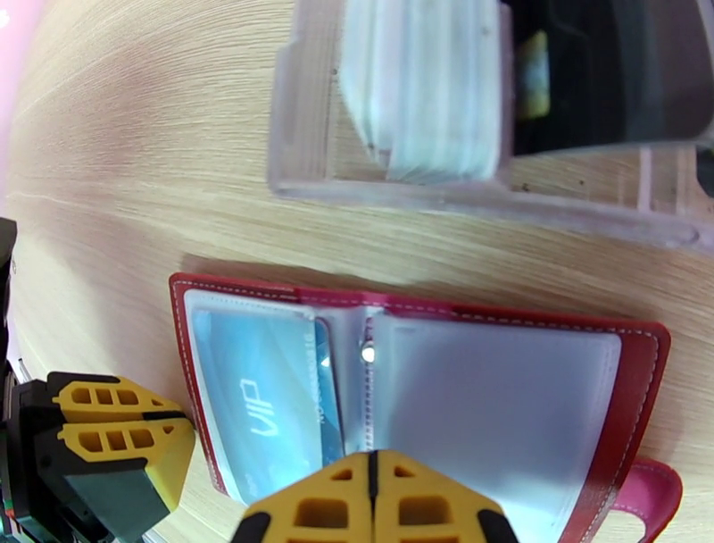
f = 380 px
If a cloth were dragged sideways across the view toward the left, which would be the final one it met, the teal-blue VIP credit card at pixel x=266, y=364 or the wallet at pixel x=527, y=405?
The teal-blue VIP credit card.

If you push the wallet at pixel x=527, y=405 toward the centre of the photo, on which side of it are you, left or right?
Right.

